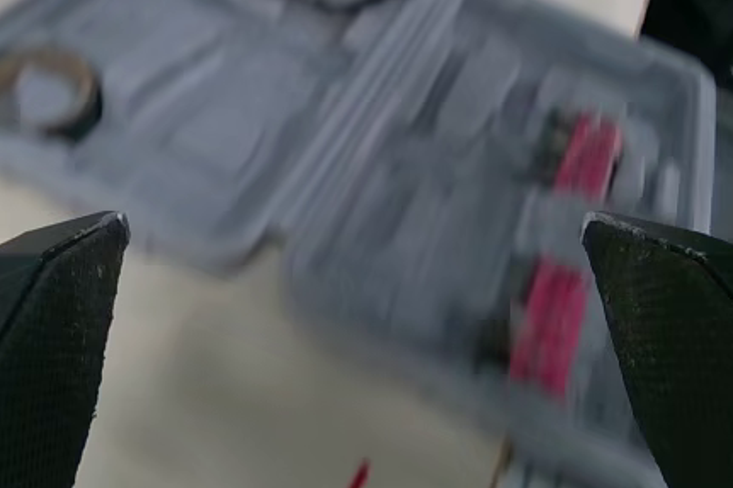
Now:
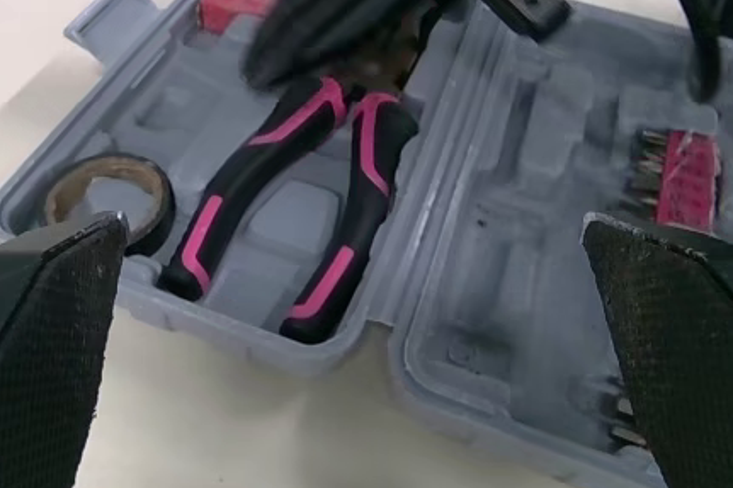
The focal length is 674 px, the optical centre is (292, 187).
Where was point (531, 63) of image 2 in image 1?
[465, 37]
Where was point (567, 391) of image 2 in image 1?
[443, 324]
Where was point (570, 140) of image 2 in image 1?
[489, 109]
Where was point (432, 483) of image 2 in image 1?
[303, 386]
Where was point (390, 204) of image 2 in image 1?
[305, 136]
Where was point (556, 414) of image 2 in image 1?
[429, 341]
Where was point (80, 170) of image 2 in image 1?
[14, 60]
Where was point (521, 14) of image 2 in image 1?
moved
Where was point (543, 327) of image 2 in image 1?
[432, 266]
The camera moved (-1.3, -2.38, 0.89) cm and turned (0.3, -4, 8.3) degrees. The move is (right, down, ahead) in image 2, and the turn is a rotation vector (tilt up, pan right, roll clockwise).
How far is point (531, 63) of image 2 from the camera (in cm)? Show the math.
Match in image 1: (465, 37)
Lens distortion: small
Corrected for the turn = (465, 37) rotated by (-0.3, 4, -8.3) degrees = (492, 11)
Parallax in y = 11 - 63 = -52 px
Pixels from centre = 11 - 187 = -176 px
Depth = (focal length * move down - pixels from centre * move ahead) / parallax = (674 * (-2.38) - (-176) * 0.89) / (-52) = (-1604.12 - (-156.64)) / (-52) = -1447.48 / (-52) = 27.8 cm
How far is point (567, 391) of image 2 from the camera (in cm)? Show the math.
Match in image 1: (443, 324)
Lens distortion: small
Corrected for the turn = (443, 324) rotated by (-0.3, 4, -8.3) degrees = (512, 303)
Parallax in y = 303 - 391 = -88 px
Pixels from centre = 303 - 187 = 116 px
Depth = (focal length * move down - pixels from centre * move ahead) / parallax = (674 * (-2.38) - 116 * 0.89) / (-88) = (-1604.12 - 103.24) / (-88) = -1707.36 / (-88) = 19.4 cm
